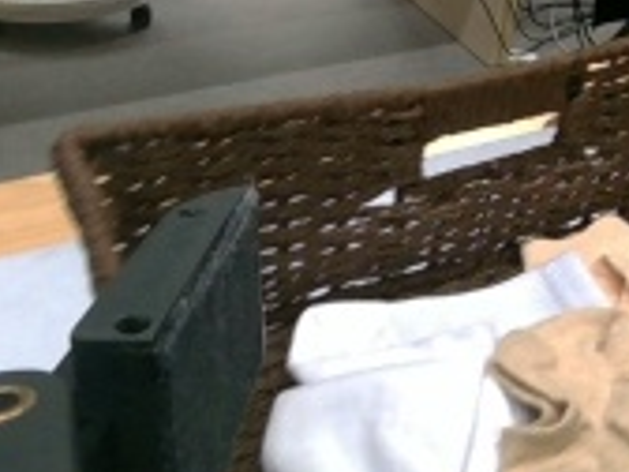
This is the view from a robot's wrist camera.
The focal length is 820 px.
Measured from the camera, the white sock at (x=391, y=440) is 12.2 in away.
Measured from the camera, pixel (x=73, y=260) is 17.0 in away.
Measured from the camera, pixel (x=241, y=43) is 77.4 in away.
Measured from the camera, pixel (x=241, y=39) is 78.3 in away.
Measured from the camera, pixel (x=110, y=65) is 74.0 in away.
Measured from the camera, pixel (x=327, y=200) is 14.3 in away.
